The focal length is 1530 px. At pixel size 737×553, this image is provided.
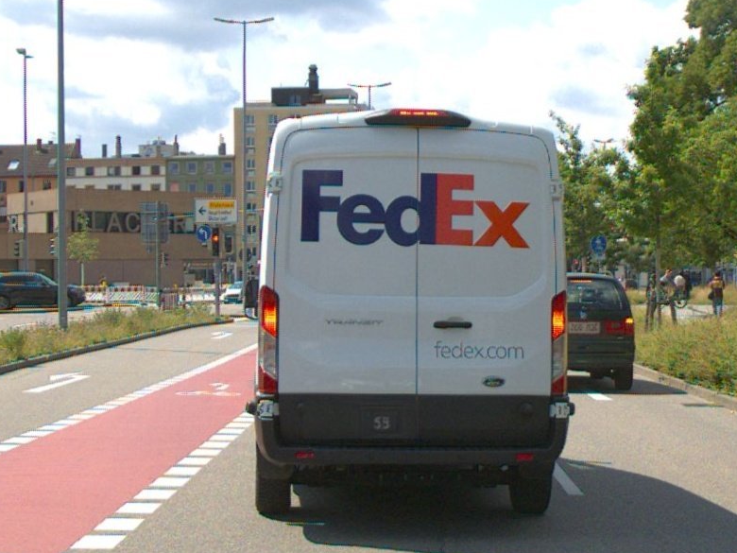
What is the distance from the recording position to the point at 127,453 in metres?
13.9

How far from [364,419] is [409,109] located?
180cm

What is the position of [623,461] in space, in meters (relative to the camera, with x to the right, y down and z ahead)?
(2.28, 1.58, 13.56)

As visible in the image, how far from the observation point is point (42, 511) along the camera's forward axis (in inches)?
406

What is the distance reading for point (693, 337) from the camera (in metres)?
24.0

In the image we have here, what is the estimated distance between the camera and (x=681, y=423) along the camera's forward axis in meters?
17.3

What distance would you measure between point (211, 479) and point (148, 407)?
707cm

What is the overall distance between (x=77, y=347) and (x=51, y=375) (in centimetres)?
807

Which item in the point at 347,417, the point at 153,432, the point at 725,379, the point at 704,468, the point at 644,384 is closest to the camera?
the point at 347,417

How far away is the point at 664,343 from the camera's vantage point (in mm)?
26432

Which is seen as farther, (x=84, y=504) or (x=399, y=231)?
(x=84, y=504)

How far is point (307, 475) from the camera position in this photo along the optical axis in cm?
1006

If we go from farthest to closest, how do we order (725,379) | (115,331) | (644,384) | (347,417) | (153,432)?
(115,331)
(644,384)
(725,379)
(153,432)
(347,417)

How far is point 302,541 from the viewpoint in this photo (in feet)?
30.1

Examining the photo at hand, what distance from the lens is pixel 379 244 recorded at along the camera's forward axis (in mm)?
9224

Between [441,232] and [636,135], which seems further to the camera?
[636,135]

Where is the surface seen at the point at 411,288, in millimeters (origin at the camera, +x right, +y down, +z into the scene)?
(261, 73, 9196)

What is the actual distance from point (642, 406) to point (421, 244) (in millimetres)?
10980

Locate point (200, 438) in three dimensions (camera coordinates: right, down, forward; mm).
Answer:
(-1654, 1530, 15255)

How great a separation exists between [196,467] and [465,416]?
14.0 feet

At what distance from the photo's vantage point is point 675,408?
1946 centimetres

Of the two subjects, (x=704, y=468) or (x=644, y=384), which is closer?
(x=704, y=468)

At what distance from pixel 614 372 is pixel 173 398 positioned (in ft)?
23.6
